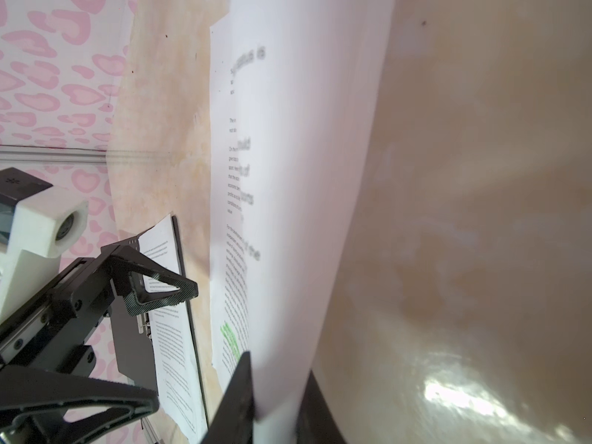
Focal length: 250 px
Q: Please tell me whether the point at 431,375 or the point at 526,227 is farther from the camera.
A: The point at 431,375 lies farther out.
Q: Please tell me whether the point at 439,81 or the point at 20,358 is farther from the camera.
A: The point at 20,358 lies farther out.
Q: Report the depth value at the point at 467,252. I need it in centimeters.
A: Depth: 9.0 centimeters.
